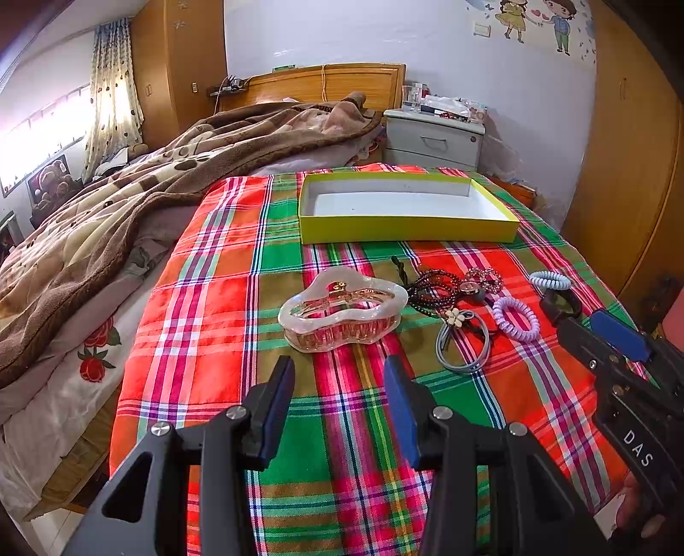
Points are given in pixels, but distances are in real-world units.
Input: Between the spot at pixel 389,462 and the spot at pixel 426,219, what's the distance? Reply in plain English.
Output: The distance of the spot at pixel 389,462 from the spot at pixel 426,219 is about 0.240m.
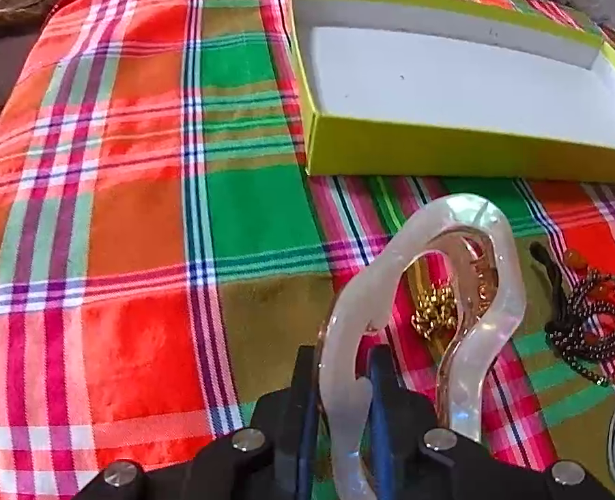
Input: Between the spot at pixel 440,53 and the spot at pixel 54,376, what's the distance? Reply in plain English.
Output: The distance of the spot at pixel 440,53 from the spot at pixel 54,376 is about 0.287m.
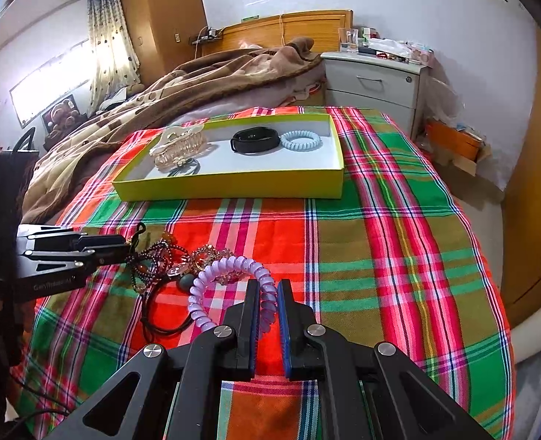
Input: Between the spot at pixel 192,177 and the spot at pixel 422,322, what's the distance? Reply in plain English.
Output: The distance of the spot at pixel 192,177 from the spot at pixel 422,322 is about 0.236m.
